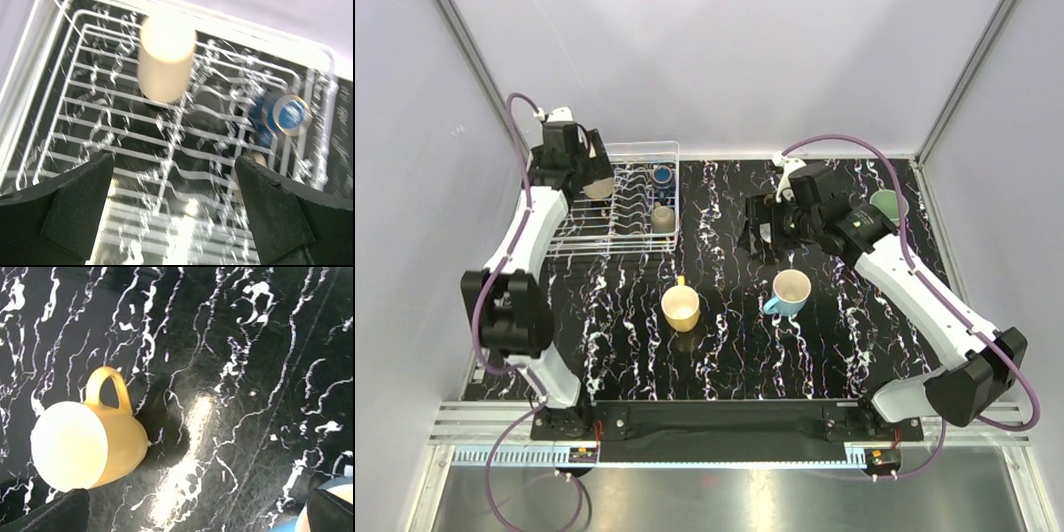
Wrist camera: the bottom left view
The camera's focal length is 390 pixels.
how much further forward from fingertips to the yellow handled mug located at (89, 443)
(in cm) 13.8cm.
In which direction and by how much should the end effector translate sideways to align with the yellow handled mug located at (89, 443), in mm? 95mm to the left.
